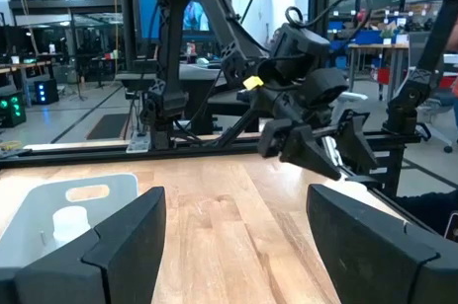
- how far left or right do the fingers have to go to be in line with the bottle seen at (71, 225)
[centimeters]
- Left 15.5 cm.
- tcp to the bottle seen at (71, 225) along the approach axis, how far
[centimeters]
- 19.4 cm.
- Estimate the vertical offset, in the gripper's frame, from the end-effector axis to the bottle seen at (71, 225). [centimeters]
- Down 14.9 cm.
